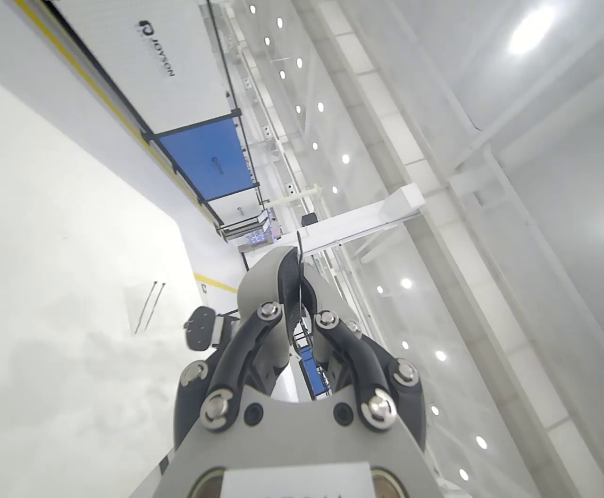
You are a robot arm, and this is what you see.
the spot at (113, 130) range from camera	1.59 metres
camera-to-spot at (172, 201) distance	2.27 metres
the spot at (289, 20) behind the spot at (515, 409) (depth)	1.96 metres
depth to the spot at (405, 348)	4.71 metres
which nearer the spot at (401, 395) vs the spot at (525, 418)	the spot at (401, 395)
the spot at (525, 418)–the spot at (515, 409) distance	0.14 metres
